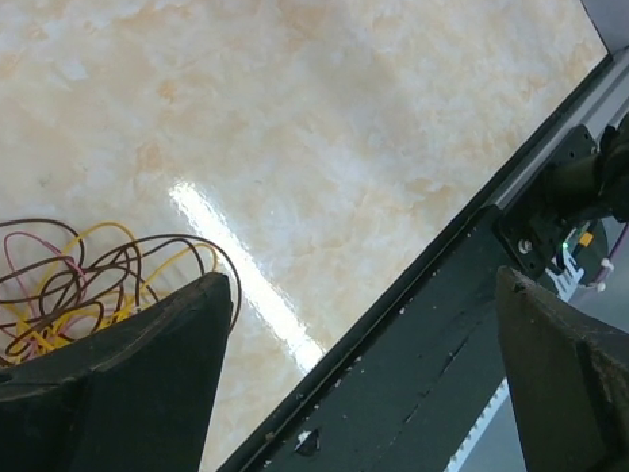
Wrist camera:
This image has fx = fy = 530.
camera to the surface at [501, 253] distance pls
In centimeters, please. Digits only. 47.5
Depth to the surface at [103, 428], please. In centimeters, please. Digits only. 8.1
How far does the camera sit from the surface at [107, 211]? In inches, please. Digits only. 12.7
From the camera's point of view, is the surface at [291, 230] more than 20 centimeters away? yes
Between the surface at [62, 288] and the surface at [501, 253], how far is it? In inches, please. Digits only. 14.0
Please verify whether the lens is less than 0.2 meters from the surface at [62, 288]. no
